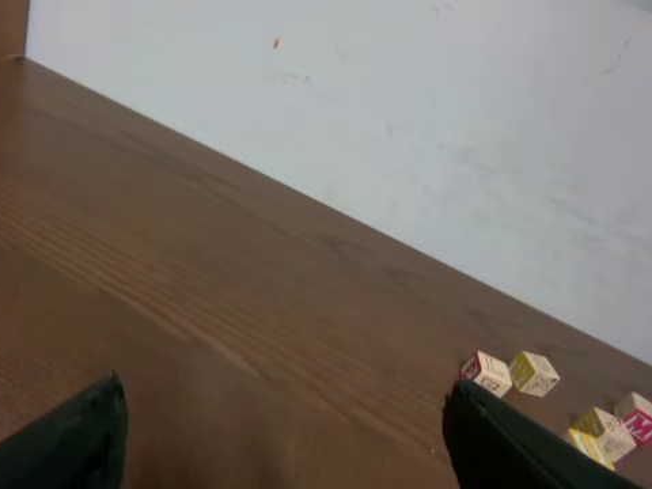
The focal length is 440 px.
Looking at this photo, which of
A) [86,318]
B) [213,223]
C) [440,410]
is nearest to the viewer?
[86,318]

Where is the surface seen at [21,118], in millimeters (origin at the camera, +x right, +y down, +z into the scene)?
(-341, -141, 462)

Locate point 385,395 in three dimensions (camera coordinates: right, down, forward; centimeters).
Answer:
(4.7, 12.2, 36.0)

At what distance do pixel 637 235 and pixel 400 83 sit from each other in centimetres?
34.4

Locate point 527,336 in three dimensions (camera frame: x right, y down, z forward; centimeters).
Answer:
(24.1, 11.1, 55.2)

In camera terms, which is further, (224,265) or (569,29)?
(569,29)

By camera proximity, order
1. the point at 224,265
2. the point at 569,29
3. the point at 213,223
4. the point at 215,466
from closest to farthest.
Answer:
the point at 215,466, the point at 224,265, the point at 213,223, the point at 569,29

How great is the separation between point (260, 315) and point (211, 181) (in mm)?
227

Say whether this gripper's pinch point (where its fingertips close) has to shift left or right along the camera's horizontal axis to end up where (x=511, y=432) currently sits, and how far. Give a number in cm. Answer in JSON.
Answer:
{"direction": "right", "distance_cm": 3.9}

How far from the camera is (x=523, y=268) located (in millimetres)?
607

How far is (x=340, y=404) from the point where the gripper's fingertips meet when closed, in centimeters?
25.1

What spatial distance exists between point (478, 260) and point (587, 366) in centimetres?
17.6

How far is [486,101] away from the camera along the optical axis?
529 millimetres

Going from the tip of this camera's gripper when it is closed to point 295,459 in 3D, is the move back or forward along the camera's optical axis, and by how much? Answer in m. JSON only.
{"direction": "forward", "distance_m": 0.181}

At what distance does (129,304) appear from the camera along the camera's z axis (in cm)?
31.7

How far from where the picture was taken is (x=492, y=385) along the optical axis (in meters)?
0.40

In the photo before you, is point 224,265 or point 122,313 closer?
point 122,313

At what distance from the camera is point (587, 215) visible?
0.57 meters

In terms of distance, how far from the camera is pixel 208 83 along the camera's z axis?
568 mm

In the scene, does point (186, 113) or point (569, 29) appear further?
point (186, 113)

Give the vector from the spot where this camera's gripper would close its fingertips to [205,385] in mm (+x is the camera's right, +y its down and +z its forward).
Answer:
(-72, 61, 196)

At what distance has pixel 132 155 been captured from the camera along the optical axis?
0.50m

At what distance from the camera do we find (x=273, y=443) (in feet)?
0.91

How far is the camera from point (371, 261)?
1.765 ft

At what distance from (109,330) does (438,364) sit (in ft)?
0.96

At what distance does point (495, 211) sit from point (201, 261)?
1.251ft

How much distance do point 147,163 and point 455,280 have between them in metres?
0.41
